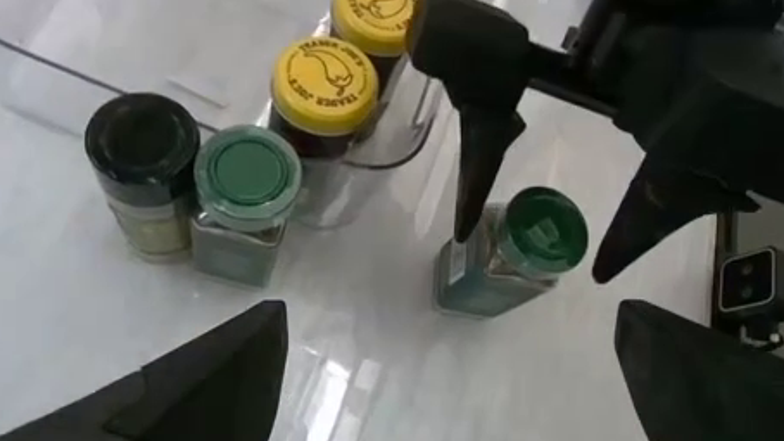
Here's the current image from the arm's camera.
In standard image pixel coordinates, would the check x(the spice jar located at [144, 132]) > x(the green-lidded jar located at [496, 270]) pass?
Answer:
no
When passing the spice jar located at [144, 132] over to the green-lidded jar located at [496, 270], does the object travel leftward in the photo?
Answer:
no
